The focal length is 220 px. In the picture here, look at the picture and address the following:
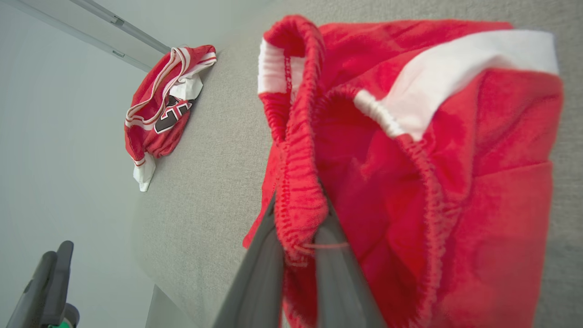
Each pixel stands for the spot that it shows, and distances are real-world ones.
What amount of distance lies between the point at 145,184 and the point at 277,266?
46.6cm

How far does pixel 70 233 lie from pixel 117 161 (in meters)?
0.27

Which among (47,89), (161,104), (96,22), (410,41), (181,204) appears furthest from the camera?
(96,22)

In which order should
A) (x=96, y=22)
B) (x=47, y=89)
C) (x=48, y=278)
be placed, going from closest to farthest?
(x=48, y=278) → (x=47, y=89) → (x=96, y=22)

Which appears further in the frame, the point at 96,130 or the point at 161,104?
the point at 96,130

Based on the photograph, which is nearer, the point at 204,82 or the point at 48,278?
the point at 48,278

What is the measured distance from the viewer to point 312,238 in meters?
0.07

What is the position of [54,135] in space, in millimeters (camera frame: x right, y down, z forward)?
(-753, -88, 677)

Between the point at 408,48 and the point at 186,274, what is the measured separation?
331mm

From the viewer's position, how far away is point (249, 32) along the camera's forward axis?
1.094 feet

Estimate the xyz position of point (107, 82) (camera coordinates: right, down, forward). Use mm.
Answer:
(-659, -287, 776)

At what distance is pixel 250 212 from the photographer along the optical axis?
0.719 feet

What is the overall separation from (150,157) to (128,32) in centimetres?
72.0

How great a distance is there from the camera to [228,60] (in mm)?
347

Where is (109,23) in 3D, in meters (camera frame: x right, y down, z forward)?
(-0.659, -0.506, 0.774)

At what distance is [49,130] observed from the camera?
2.190ft

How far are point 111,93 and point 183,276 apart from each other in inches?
32.19

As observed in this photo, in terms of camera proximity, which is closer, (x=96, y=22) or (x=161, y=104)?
(x=161, y=104)

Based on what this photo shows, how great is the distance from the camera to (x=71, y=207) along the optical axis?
2.325 feet

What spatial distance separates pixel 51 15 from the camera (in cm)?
65.2

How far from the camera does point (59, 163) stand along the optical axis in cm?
68.7

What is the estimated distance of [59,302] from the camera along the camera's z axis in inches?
6.53

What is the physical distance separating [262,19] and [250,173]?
24.0 centimetres
